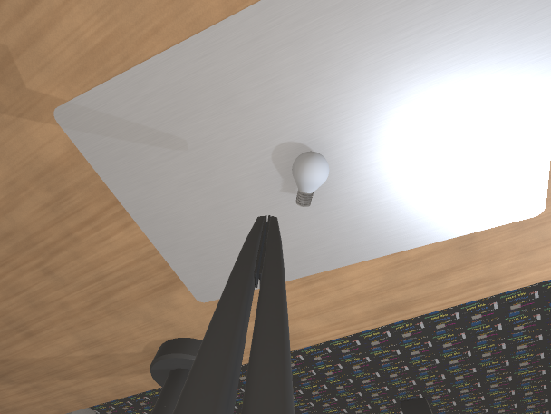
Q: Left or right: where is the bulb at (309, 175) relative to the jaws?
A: Right
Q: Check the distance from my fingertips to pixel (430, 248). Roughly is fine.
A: About 17 centimetres
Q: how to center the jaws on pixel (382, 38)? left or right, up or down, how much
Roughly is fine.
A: 7 centimetres right, 8 centimetres up
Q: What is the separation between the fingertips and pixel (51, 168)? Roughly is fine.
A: About 20 centimetres
